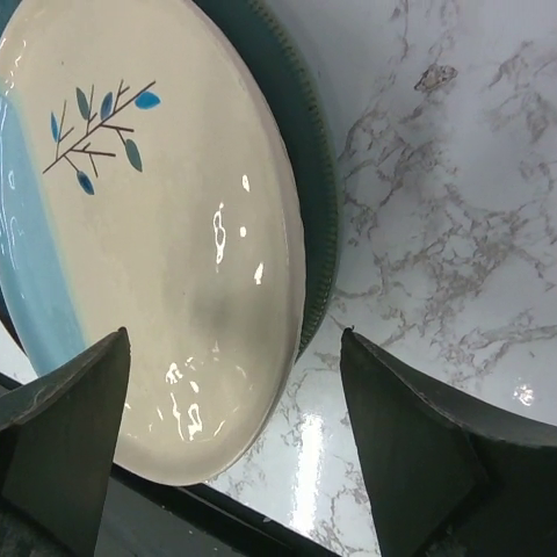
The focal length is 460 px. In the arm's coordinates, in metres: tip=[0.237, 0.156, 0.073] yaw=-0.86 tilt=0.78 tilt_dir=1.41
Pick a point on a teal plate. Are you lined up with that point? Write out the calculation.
Teal plate: at (248, 23)
Where the gripper would land if lowered straight down: (248, 333)
Gap right in the picture ≈ -0.016 m
Gap up in the picture ≈ 0.103 m
Picture right, in the arm's axes = (cos(yaw), sin(yaw)) = (cos(-0.86), sin(-0.86)) = (0.652, -0.758)
Picture up, in the arm's axes = (-sin(yaw), cos(yaw)) = (0.758, 0.652)
Move = gap right × picture right + gap up × picture up = -0.016 × (0.652, -0.758) + 0.103 × (0.758, 0.652) = (0.068, 0.079) m
Target = tip + move = (0.237, 0.156) + (0.068, 0.079) = (0.305, 0.235) m
Distance to move = √(0.068² + 0.079²) = 0.104 m
Lined up (within 0.02 m)? 0.104 ≥ 0.02, so no
